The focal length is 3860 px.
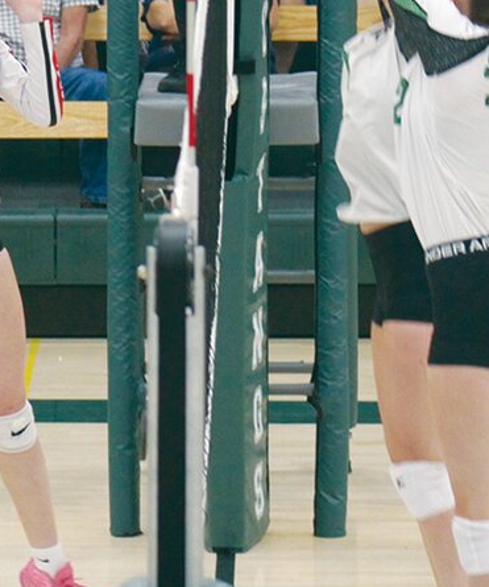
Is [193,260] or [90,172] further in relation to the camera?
[90,172]

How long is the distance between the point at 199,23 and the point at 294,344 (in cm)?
744

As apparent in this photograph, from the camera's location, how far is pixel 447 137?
753 centimetres

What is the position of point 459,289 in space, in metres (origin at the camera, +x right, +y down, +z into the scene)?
(0.41, -0.01, 7.47)

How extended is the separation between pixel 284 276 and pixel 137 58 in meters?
1.26

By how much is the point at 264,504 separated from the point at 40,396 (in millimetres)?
3199

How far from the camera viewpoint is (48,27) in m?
9.22

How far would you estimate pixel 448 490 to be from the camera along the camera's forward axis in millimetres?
8203

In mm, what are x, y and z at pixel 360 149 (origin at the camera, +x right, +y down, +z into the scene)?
(256, -318, 8537)

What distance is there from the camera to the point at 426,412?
8281 mm

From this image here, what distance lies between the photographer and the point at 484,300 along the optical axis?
24.4ft

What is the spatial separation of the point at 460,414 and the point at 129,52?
392cm

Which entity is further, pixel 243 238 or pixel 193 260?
pixel 243 238

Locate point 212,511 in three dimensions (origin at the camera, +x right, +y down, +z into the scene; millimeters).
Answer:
(-88, 602, 10714)

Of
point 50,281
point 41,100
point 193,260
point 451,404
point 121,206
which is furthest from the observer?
point 50,281

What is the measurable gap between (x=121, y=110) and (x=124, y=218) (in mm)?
319

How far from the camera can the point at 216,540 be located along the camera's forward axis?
10761 millimetres

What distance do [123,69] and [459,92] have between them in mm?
3731

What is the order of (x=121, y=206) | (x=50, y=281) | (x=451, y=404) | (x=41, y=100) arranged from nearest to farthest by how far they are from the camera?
(x=451, y=404) < (x=41, y=100) < (x=121, y=206) < (x=50, y=281)

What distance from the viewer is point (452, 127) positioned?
7510 millimetres

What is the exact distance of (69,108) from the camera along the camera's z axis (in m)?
15.6

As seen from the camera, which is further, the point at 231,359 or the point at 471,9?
the point at 231,359

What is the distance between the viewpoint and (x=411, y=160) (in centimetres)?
763
